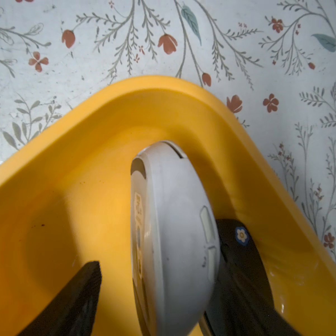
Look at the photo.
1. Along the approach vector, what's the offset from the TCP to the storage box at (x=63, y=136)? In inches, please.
That'd be 0.4 inches.
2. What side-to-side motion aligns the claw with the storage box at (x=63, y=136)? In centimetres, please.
About 4.0 centimetres to the left, I think.
